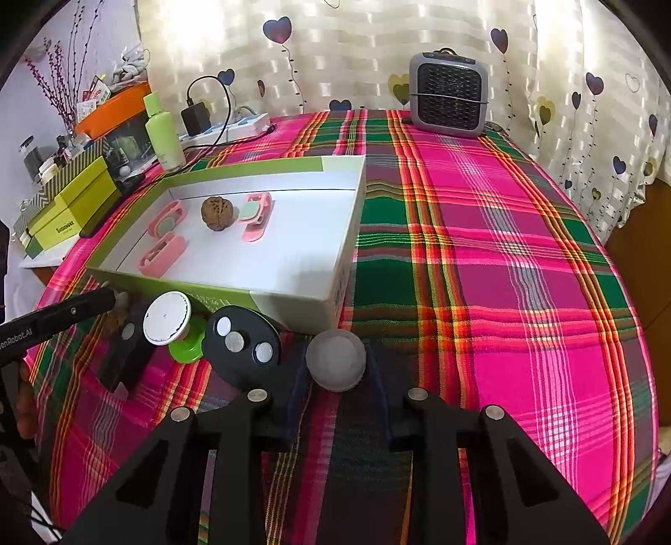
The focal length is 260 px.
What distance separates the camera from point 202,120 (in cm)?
40.1

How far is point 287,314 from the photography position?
0.12 meters

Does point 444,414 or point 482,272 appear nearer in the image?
point 444,414

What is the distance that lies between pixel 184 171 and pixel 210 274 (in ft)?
0.92

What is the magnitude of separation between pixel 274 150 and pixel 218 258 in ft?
0.71

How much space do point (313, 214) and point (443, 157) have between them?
0.614ft

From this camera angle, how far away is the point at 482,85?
23.5cm

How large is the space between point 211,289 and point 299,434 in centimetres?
8.2

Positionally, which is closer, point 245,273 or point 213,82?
point 245,273

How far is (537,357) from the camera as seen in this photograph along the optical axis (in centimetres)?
10.7

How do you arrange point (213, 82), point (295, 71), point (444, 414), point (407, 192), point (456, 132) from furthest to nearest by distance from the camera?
point (213, 82)
point (295, 71)
point (456, 132)
point (407, 192)
point (444, 414)

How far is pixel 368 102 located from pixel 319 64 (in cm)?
13.6

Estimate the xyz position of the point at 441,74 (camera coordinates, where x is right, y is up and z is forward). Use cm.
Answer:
(14.9, 28.6, 24.7)

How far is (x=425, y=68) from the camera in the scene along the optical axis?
0.25 metres

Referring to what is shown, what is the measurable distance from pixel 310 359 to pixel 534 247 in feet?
0.62

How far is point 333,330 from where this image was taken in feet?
0.40

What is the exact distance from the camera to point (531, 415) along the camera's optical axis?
89mm

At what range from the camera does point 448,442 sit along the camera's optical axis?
2.12 inches

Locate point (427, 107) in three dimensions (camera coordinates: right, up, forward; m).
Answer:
(0.135, 0.251, 0.293)

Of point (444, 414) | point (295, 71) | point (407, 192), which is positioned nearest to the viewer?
point (444, 414)

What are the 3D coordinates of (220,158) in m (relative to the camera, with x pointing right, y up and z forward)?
(-0.173, 0.188, 0.337)

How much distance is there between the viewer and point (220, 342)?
119 millimetres

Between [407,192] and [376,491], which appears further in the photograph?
[407,192]
